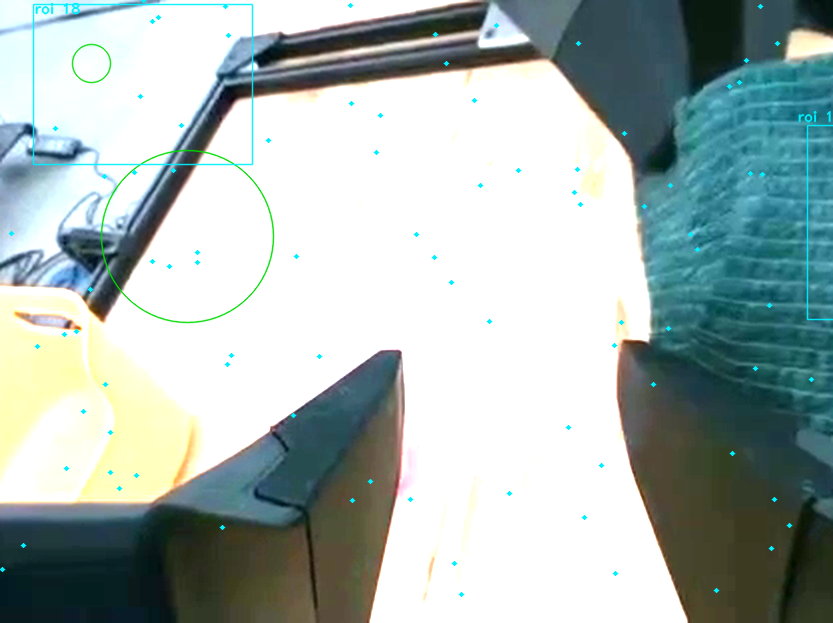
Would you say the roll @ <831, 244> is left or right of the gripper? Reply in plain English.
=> Compared with the jaws, the roll @ <831, 244> is off to the right.
